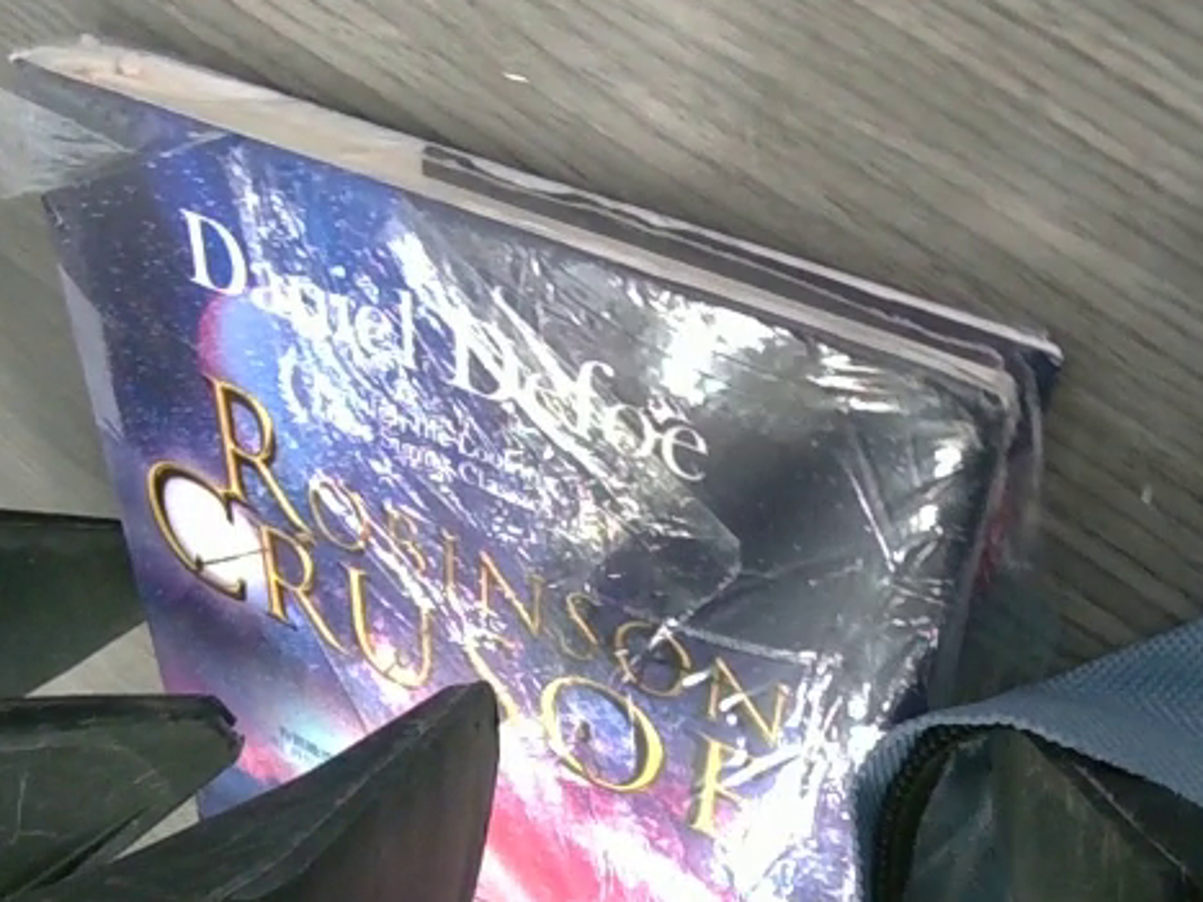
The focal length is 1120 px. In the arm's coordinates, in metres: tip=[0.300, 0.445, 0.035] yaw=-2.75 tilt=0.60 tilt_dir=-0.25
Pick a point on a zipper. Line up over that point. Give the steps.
Zipper: pixel (938, 743)
Spot straight below the gripper: (735, 711)
Error right in the image ≈ 0.027 m
Error up in the image ≈ 0.003 m
Image right, in the arm's axes = (cos(yaw), sin(yaw)) = (cos(-2.75), sin(-2.75)) = (-0.924, -0.382)
Image up, in the arm's axes = (-sin(yaw), cos(yaw)) = (0.382, -0.924)
Move = error right * image right + error up * image up = 0.027 * (-0.924, -0.382) + 0.003 * (0.382, -0.924) = (-0.024, -0.013) m
Goal = tip + move = (0.300, 0.445) + (-0.024, -0.013) = (0.276, 0.432) m
Length of the move = sqrt((-0.024)^2 + (-0.013)^2) = 0.027 m
Lined up already (within 0.02 m)? 0.027 >= 0.02, so no
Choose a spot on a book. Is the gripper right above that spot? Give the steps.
Book: pixel (549, 452)
Spot straight below the gripper: (735, 711)
Error right in the image ≈ -0.025 m
Error up in the image ≈ 0.033 m
Image right, in the arm's axes = (cos(yaw), sin(yaw)) = (cos(-2.75), sin(-2.75)) = (-0.924, -0.382)
Image up, in the arm's axes = (-sin(yaw), cos(yaw)) = (0.382, -0.924)
Move = error right * image right + error up * image up = -0.025 * (-0.924, -0.382) + 0.033 * (0.382, -0.924) = (0.036, -0.021) m
Goal = tip + move = (0.300, 0.445) + (0.036, -0.021) = (0.336, 0.424) m
Length of the move = sqrt(0.036^2 + (-0.021)^2) = 0.042 m
Lined up (within 0.02 m)? 0.042 >= 0.02, so no
